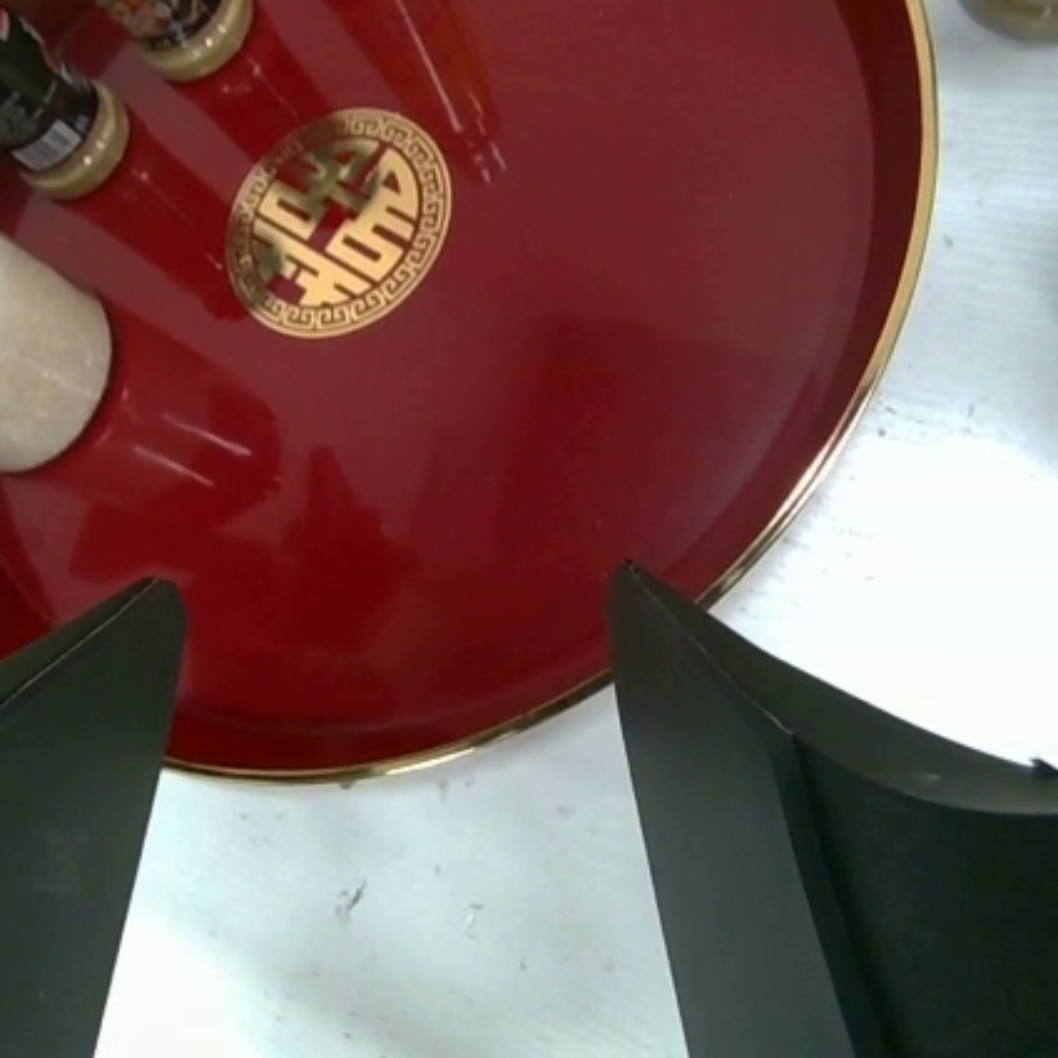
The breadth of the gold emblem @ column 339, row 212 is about 7.0 centimeters.
